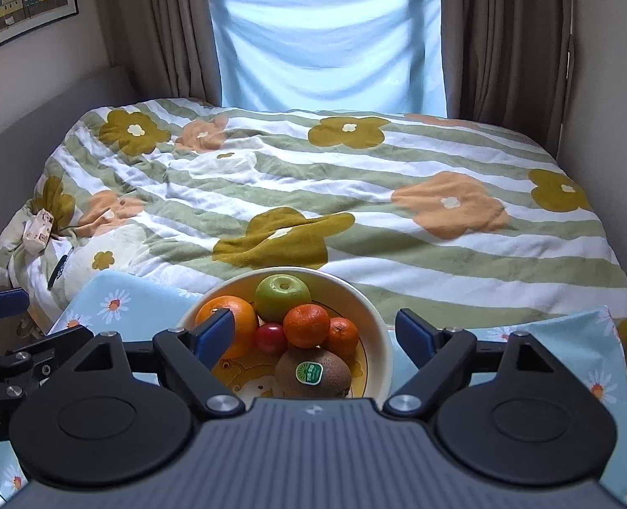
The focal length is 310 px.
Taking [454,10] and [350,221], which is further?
[454,10]

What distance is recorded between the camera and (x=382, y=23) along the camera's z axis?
1062 millimetres

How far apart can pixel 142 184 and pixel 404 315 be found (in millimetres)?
1055

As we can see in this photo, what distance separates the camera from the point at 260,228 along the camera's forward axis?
28.04 inches

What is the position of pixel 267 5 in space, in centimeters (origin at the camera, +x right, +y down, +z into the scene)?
(-21.7, -116.0, 109.1)

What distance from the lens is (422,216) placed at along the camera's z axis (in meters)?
0.662

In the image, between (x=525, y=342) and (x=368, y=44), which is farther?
(x=368, y=44)

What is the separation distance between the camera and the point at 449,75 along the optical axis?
1.058 meters

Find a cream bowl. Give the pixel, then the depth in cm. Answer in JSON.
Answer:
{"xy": [375, 317], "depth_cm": 26.2}

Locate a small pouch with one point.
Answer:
[38, 230]

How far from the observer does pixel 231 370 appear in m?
0.270

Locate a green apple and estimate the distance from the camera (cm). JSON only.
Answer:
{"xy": [282, 296], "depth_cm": 26.9}

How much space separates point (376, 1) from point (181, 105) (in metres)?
1.038

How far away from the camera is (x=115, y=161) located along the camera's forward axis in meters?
0.956

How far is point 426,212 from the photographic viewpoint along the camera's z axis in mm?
673

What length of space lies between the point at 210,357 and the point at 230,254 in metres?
0.561

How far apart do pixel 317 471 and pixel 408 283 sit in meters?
0.540

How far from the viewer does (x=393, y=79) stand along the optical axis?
1.238 m

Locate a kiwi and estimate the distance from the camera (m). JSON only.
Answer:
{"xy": [313, 373], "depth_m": 0.225}

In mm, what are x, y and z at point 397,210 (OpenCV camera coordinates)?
(192, -100, 688)

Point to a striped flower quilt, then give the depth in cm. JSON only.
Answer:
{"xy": [350, 184], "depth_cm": 79.1}

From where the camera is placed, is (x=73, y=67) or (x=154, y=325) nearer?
(x=154, y=325)

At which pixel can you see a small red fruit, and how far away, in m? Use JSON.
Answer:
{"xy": [270, 338], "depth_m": 0.254}
